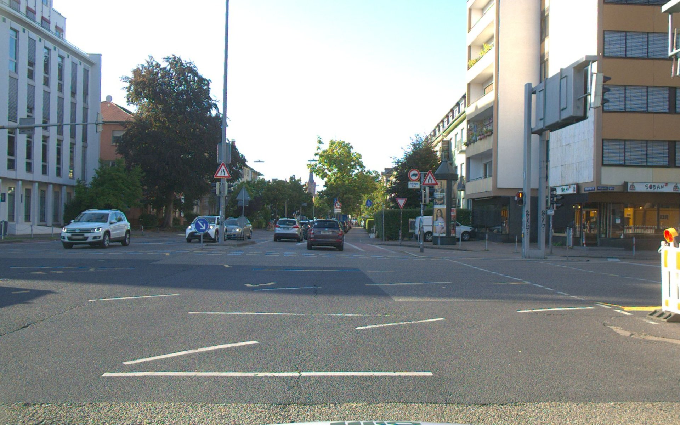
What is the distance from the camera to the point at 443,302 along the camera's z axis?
9502 millimetres

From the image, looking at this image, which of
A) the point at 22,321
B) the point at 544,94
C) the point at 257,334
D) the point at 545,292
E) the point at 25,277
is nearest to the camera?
the point at 257,334

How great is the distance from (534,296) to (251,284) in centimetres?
555

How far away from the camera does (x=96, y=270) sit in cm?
1394

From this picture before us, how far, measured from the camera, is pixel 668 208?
1344 inches

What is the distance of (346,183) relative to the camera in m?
62.4

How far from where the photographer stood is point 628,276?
49.3ft

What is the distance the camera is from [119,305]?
8.80 m

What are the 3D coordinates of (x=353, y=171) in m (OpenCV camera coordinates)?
(0.90, -4.17, 65.95)

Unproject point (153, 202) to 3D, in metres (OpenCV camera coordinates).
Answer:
(-20.05, -0.63, 59.58)

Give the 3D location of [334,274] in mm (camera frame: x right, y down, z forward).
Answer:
(-280, 1546, 14115)

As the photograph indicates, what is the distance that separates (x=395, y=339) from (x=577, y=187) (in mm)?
29177

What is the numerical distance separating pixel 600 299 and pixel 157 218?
184 feet

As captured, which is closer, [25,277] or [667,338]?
[667,338]

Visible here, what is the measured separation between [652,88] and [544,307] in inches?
1070

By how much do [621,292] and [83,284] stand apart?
10539 millimetres

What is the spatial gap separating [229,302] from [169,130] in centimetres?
5656

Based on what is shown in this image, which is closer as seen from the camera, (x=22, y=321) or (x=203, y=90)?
(x=22, y=321)

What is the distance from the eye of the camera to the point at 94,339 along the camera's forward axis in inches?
255

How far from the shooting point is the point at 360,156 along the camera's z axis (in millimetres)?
63925

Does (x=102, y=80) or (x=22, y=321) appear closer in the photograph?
(x=22, y=321)

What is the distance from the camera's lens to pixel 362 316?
823cm

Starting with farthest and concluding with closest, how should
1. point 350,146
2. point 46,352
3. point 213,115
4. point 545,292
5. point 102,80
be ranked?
point 350,146 → point 213,115 → point 102,80 → point 545,292 → point 46,352
